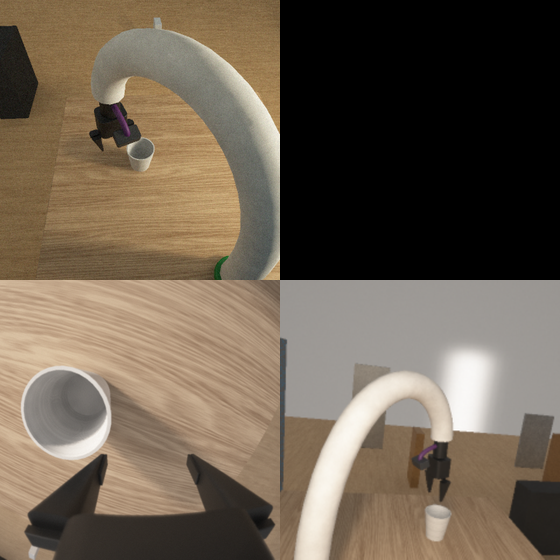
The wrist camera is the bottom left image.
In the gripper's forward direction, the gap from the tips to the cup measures 7.4 cm.
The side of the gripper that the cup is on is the left.
